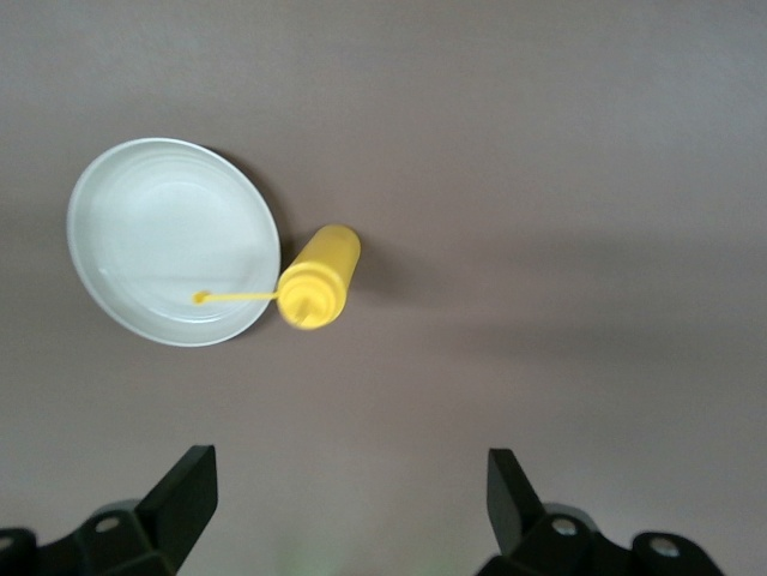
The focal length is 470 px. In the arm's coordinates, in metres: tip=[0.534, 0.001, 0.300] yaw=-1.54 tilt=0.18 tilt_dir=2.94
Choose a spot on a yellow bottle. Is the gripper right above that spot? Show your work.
Yellow bottle: at (313, 287)
Going straight down, the gripper lands at: (385, 262)
Gap right in the picture ≈ -0.041 m
Gap up in the picture ≈ 0.018 m (as if seen from straight overhead; perspective puts the point's pixel below the landing spot)
Picture right, in the arm's axes = (cos(yaw), sin(yaw)) = (cos(-1.54), sin(-1.54)) = (0.031, -1.000)
Picture up, in the arm's axes = (-sin(yaw), cos(yaw)) = (1.000, 0.031)
Move = gap right × picture right + gap up × picture up = -0.041 × (0.031, -1.000) + 0.018 × (1.000, 0.031) = (0.017, 0.042) m
Goal = tip + move = (0.534, 0.001) + (0.017, 0.042) = (0.551, 0.043) m
Length of the move = √(0.017² + 0.042²) = 0.045 m
Lined up (within 0.02 m)? 0.045 ≥ 0.02, so no
